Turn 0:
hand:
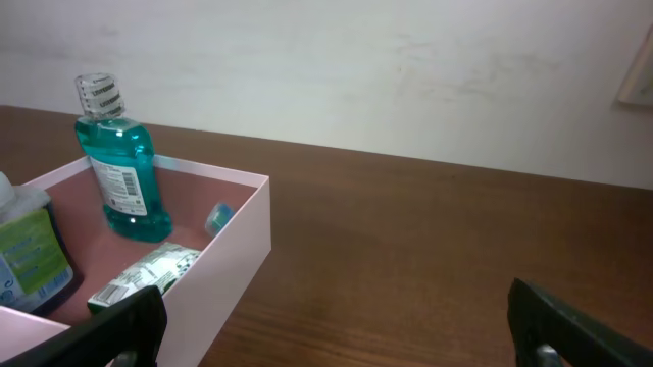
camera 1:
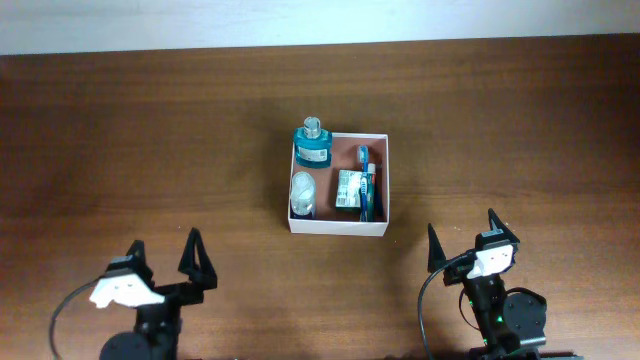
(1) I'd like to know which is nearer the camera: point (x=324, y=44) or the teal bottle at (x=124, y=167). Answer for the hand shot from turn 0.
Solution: teal bottle at (x=124, y=167)
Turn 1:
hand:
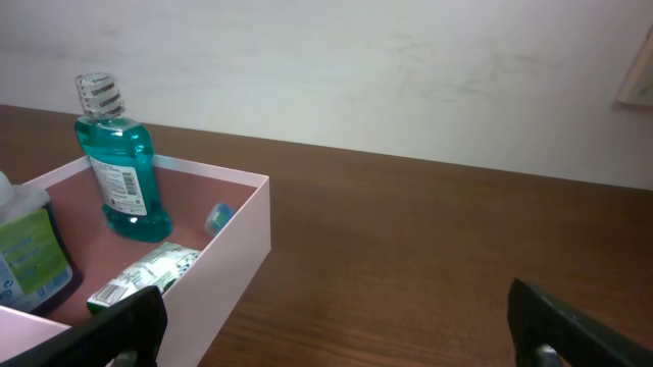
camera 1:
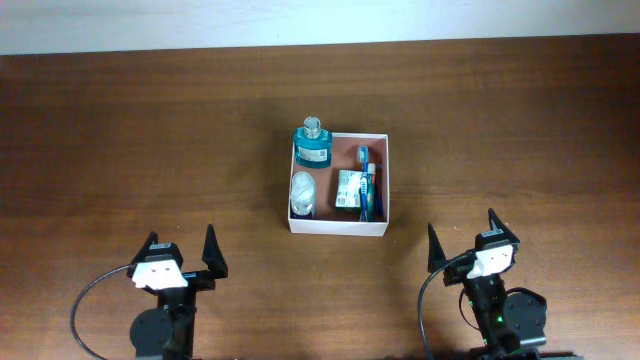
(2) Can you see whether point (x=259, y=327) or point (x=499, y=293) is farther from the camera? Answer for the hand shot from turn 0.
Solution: point (x=499, y=293)
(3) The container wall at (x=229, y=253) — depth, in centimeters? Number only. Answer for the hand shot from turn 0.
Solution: 26.6
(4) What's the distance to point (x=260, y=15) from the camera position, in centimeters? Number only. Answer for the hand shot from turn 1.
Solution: 54.6
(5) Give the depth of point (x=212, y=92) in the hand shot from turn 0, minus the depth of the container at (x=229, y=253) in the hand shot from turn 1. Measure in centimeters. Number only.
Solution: 35.9
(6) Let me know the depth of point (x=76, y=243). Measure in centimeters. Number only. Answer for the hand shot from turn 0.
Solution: 34.5
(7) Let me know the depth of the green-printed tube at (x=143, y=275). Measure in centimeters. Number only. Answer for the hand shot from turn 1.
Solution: 27.8
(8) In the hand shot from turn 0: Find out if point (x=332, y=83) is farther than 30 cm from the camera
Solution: yes
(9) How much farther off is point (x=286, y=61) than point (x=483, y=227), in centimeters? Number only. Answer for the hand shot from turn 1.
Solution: 13.9
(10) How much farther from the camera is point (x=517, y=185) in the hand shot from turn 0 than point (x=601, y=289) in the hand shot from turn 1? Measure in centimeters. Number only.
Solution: 19.4
